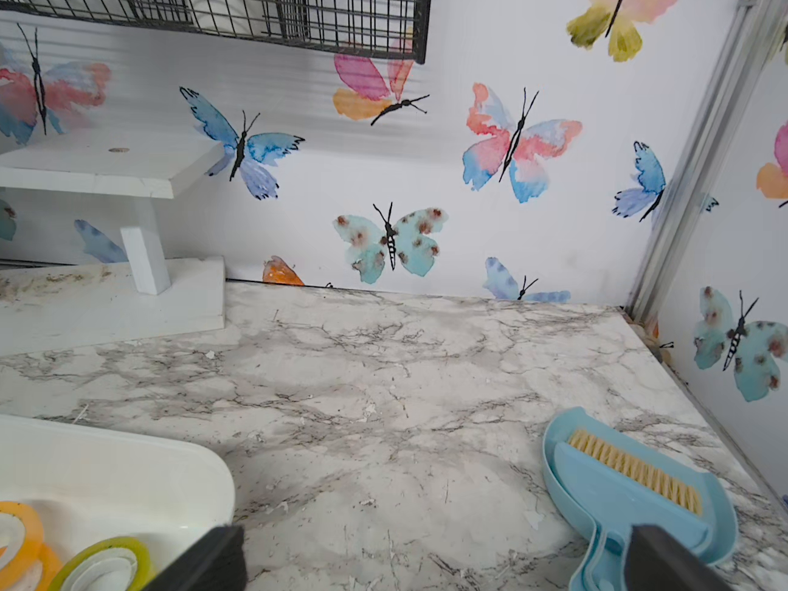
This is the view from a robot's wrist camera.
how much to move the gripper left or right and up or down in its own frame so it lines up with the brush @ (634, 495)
It's 158 mm right and 162 mm down.
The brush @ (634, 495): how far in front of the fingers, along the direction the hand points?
162 mm forward.
